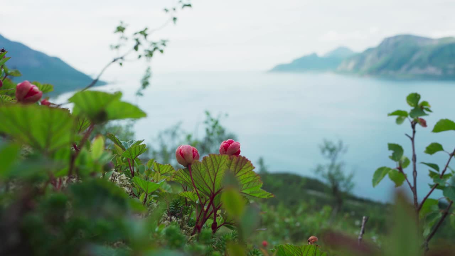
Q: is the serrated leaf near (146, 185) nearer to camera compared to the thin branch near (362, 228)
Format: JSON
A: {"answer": true}
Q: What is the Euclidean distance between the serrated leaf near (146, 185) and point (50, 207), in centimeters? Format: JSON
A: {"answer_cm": 10.3}
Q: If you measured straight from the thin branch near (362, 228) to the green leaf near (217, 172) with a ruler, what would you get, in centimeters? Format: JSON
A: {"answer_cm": 20.7}
